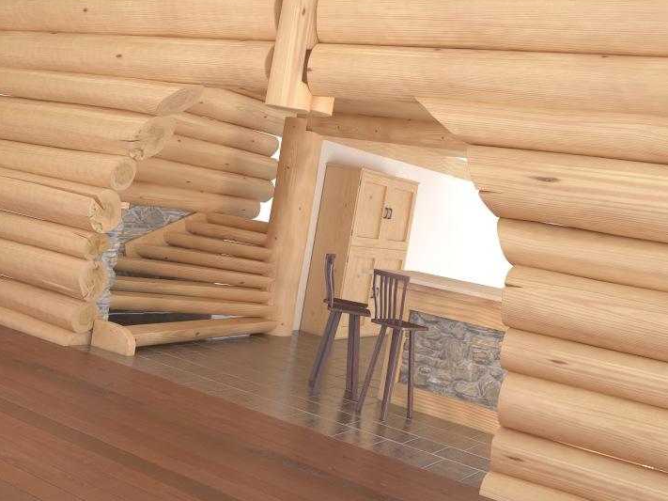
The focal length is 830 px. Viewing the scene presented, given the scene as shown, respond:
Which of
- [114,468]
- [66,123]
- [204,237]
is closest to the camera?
[114,468]

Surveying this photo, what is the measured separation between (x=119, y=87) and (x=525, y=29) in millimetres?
4122

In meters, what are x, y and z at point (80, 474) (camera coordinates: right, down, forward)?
(-1.52, 1.34, 5.01)

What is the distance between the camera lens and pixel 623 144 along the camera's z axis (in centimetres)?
567

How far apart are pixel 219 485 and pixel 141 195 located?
5963 millimetres

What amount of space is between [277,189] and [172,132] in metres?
2.85

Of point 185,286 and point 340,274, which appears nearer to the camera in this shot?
point 185,286

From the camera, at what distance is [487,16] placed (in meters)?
6.17

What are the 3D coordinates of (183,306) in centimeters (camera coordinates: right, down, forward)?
(-178, 66, 983)

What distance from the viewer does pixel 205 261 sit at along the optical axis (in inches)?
430

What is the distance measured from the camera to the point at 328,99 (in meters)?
7.44

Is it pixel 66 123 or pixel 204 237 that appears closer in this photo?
pixel 66 123

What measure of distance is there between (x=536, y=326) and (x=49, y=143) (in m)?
5.67

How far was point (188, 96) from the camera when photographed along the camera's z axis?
791cm

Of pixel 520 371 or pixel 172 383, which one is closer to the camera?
pixel 520 371

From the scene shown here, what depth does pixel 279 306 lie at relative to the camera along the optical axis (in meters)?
11.1

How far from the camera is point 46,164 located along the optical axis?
28.9 feet

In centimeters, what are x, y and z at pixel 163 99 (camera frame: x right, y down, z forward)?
(-162, -144, 785)

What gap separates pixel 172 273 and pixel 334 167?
2.79 metres

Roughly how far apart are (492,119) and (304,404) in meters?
3.16

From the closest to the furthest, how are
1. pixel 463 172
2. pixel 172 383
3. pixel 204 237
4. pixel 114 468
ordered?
pixel 114 468 → pixel 172 383 → pixel 204 237 → pixel 463 172

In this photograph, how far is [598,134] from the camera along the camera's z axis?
5741 mm

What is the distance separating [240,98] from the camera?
38.5ft
